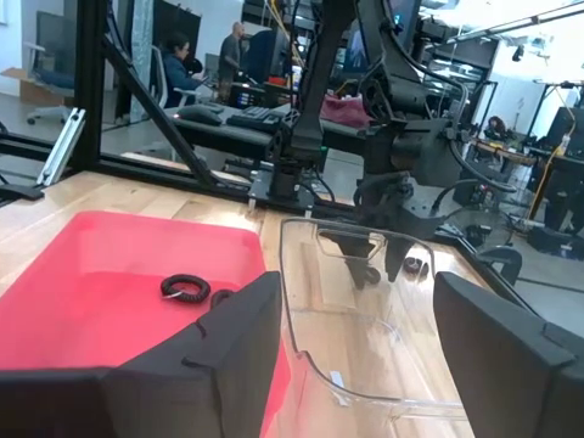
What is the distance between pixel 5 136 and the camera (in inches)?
28.44

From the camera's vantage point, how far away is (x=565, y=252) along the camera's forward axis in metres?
3.779

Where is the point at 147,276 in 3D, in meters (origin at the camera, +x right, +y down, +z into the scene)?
(-0.159, 0.065, 0.455)

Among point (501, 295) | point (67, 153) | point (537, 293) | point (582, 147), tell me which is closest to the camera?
point (501, 295)

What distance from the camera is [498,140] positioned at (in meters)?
4.426

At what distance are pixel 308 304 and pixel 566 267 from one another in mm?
4030

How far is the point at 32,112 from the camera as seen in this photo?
4014 mm

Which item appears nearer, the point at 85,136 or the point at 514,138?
the point at 85,136

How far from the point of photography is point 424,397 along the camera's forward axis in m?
0.356

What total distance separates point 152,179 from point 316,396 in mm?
557

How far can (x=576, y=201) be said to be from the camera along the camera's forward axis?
3.886 metres

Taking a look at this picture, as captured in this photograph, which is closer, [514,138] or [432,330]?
[432,330]

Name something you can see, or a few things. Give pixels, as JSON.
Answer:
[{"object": "clear bin", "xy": [364, 329]}]

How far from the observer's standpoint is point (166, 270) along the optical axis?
0.459 meters

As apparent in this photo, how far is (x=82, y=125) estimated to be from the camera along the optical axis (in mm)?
687

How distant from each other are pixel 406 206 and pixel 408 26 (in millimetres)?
619

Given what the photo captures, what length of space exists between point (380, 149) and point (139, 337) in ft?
1.096

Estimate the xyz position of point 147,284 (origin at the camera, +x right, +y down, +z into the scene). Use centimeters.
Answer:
(-15.4, 7.0, 44.0)
